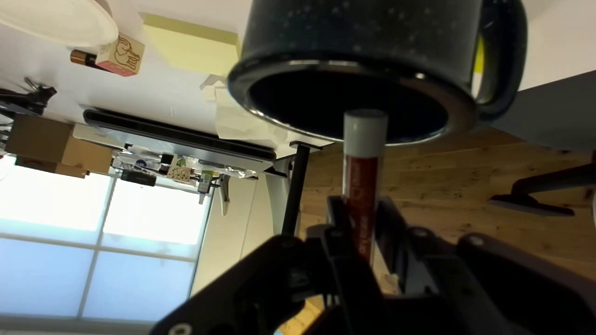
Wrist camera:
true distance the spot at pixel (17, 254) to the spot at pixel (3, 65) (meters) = 3.72
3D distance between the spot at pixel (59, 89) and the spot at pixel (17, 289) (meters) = 3.78
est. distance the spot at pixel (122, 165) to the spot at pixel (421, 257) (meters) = 2.29
